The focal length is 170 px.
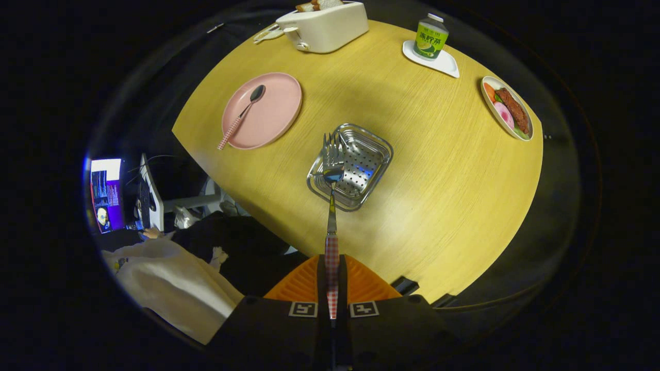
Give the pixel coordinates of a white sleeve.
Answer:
(170, 283)

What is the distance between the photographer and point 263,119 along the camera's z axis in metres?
0.300

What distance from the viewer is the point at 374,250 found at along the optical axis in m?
0.283

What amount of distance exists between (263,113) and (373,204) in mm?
305

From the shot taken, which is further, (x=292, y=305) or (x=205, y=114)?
(x=205, y=114)

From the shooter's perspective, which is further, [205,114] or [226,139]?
[205,114]

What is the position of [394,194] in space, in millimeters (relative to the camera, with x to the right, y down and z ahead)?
(100, 3, 267)

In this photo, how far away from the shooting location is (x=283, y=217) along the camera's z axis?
317 mm

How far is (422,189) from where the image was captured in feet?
0.845

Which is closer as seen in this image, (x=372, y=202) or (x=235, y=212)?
(x=372, y=202)

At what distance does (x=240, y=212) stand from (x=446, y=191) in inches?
51.74

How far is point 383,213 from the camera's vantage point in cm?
27.3

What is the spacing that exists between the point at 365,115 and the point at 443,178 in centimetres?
18.6

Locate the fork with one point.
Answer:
(331, 206)

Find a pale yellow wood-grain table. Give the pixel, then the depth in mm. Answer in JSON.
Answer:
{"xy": [438, 170], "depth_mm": 250}

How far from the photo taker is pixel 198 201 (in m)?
1.011

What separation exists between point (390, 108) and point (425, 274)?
375 mm

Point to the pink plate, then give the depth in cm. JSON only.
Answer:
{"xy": [276, 116], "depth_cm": 29.3}

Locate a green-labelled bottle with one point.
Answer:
[430, 37]

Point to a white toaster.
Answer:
[325, 26]

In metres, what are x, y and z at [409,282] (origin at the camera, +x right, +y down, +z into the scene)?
(0.153, 0.208, 0.271)

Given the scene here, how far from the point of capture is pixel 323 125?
28.3 cm

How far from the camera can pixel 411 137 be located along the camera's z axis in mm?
254
